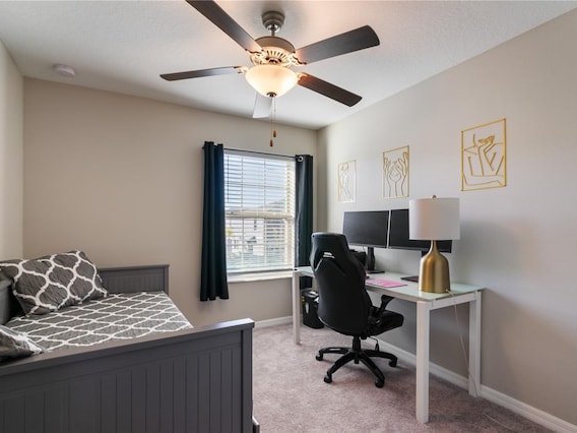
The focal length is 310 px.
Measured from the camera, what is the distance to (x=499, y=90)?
2061 mm

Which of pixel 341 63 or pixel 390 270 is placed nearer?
pixel 341 63

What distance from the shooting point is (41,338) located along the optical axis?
1671mm

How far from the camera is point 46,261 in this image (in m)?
2.35

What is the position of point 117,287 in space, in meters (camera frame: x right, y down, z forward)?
(-1.50, 0.62, 2.81)

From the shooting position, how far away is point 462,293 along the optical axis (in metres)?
2.03

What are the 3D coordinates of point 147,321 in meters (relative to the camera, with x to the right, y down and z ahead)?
(-0.87, 0.66, 1.98)

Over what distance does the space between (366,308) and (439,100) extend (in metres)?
1.76

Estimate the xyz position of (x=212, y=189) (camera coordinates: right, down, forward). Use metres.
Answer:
(-0.78, -0.28, 3.29)

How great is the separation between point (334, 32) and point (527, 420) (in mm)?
2670

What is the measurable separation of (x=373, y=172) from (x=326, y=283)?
1397 mm

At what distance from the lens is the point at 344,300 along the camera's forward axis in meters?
2.24

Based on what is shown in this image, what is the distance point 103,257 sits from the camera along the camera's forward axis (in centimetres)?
291

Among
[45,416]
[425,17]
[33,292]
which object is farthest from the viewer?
[33,292]

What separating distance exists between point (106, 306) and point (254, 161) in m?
2.13

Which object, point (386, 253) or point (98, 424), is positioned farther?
point (386, 253)

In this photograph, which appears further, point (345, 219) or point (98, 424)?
point (345, 219)

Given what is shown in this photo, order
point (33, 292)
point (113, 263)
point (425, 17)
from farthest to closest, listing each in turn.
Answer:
point (113, 263)
point (33, 292)
point (425, 17)

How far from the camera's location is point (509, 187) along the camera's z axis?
2.00 meters

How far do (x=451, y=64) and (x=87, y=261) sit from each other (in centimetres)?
325

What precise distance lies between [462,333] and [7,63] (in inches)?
150

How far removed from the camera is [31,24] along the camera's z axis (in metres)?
1.97

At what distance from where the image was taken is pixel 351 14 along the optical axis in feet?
5.75
